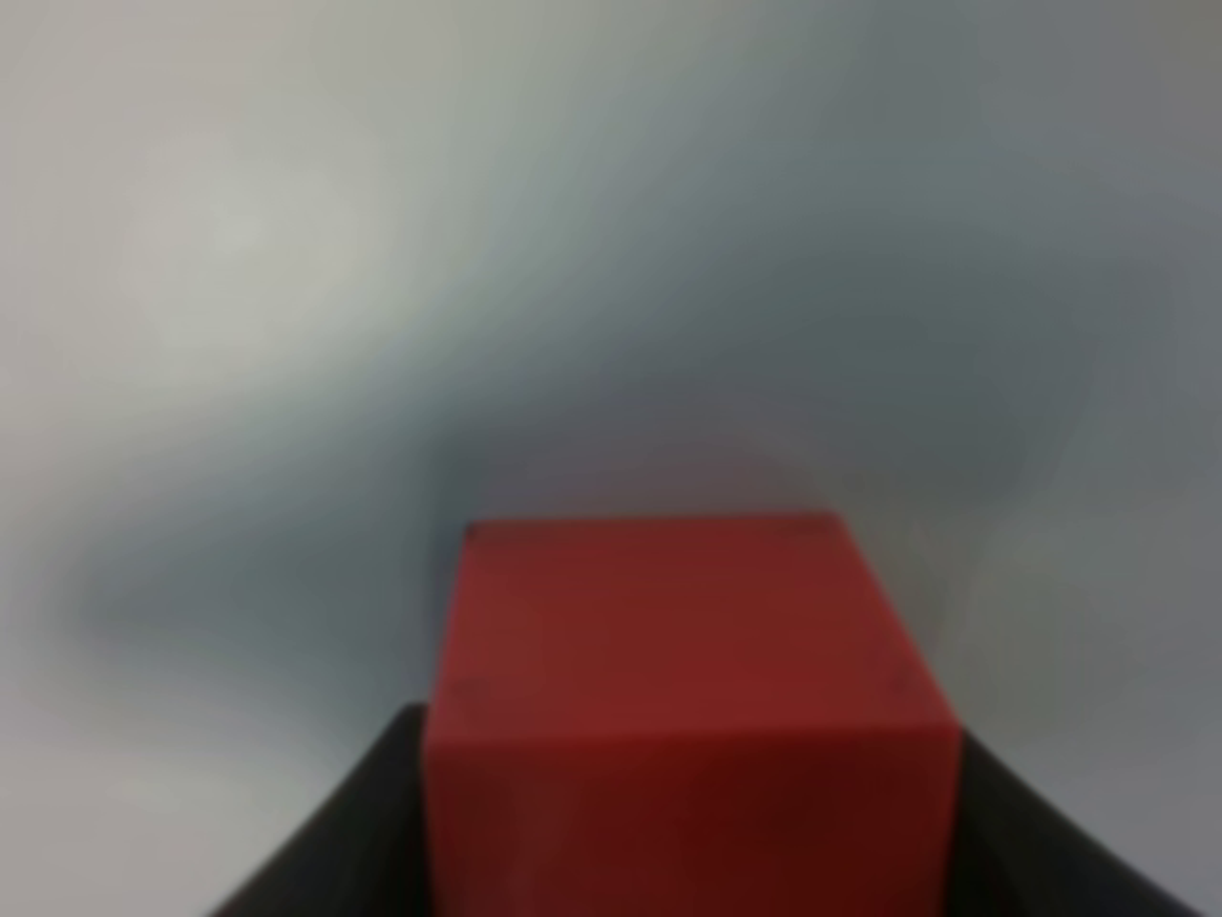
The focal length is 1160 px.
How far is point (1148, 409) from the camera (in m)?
0.13
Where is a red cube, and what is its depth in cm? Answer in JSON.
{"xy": [688, 709], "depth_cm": 10.5}
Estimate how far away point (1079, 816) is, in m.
0.10
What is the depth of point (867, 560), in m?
0.14
